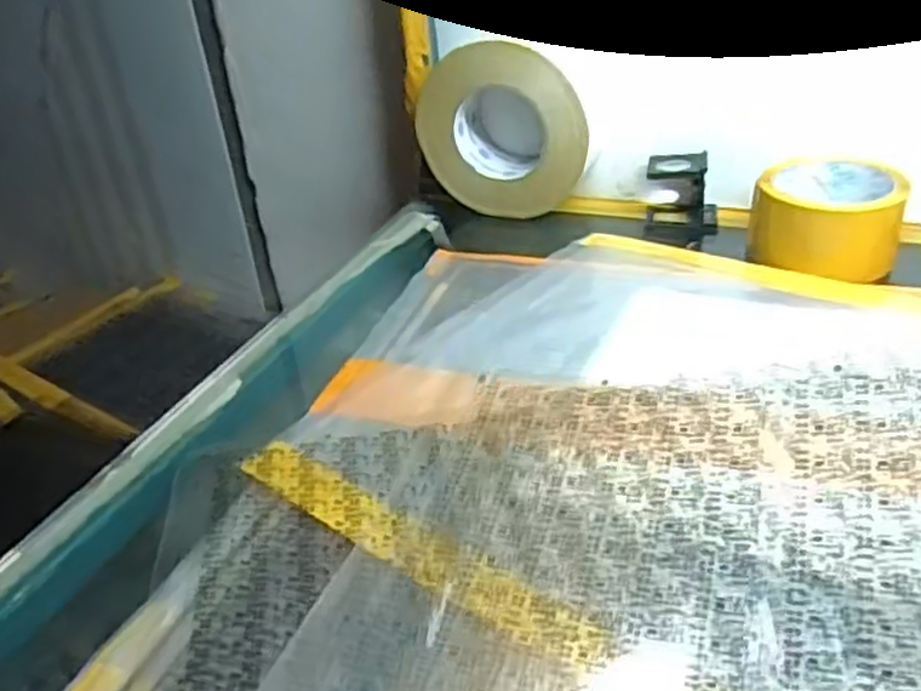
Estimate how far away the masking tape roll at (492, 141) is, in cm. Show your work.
Edges: (502, 40), (502, 218)
Real span ≈ 14.4 cm
Span in the image = 218 − 40 = 178 px
Focal length ≈ 830 px
Depth = focal length × real span ÷ span in the image = 830 × 14.4 ÷ 178 = 67.1 cm
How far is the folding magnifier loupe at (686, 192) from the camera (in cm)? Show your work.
Edges: (680, 154), (680, 247)
Real span ≈ 7.3 cm
Span in the image = 247 − 154 = 93 px
Depth = focal length × real span ÷ span in the image = 830 × 7.3 ÷ 93 = 65.2 cm
